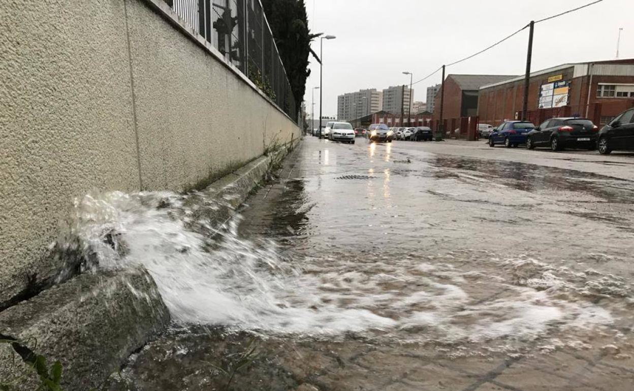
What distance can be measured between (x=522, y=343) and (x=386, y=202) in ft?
11.6

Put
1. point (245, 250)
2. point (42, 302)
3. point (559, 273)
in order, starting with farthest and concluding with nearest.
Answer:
point (245, 250) → point (559, 273) → point (42, 302)

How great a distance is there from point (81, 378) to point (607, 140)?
19301 mm

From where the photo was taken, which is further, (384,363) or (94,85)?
(94,85)

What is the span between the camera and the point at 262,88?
9992 mm

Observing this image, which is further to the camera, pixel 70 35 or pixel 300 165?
pixel 300 165

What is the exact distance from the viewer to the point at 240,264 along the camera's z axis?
2.88m

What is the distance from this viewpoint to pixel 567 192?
6.34 metres

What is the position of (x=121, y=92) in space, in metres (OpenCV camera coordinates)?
(-1.14, -0.60, 2.42)

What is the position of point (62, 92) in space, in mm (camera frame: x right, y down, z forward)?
(-1112, -450, 1824)

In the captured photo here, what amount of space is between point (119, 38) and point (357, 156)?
12490 mm

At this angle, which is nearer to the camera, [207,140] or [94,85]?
[94,85]

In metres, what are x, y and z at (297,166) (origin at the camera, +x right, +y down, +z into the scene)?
(-0.49, -0.76, 10.81)

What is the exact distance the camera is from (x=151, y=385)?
1.50 meters

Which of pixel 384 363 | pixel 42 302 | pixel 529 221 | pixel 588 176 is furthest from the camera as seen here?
pixel 588 176

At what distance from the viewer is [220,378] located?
1.57 m

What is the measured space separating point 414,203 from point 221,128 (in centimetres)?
259

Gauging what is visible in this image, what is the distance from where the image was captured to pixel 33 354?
1.26 m

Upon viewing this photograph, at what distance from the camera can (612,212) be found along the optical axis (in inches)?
189

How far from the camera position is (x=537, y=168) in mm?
10328

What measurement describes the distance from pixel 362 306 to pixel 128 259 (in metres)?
1.25

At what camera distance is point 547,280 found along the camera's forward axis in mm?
2611

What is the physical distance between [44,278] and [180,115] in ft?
6.84
